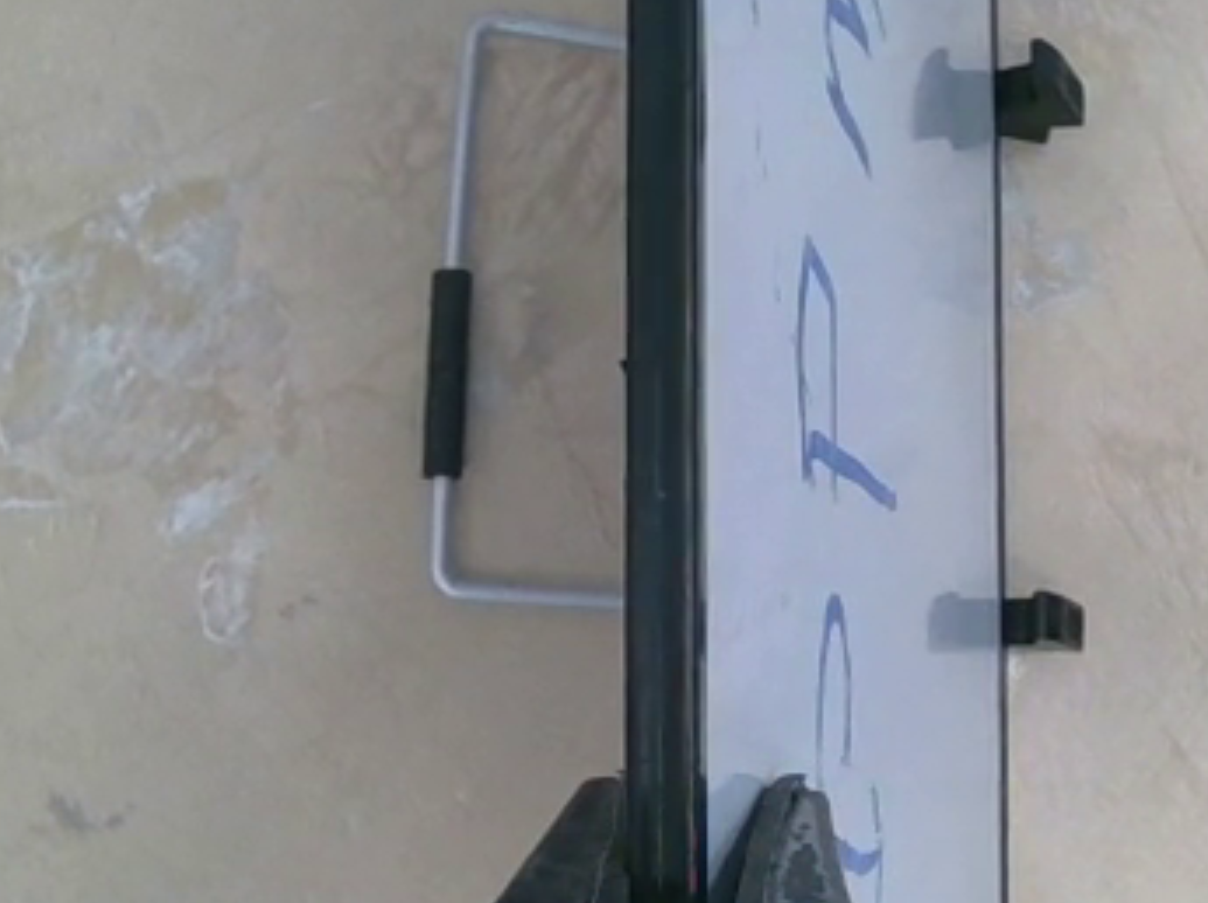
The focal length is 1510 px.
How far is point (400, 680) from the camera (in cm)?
37.6
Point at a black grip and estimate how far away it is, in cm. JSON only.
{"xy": [453, 278], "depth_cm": 38.4}
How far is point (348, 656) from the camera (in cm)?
37.2
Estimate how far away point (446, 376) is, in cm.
38.1
